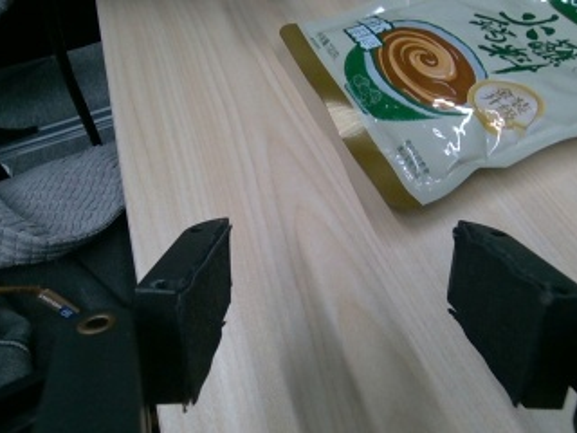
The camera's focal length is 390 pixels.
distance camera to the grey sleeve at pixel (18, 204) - 0.287 meters.
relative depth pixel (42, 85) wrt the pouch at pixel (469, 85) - 1.055 meters.
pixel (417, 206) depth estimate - 0.149 meters.
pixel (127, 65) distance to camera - 0.224 meters.
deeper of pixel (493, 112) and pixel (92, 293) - Pixel (92, 293).
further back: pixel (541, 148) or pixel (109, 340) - Pixel (541, 148).
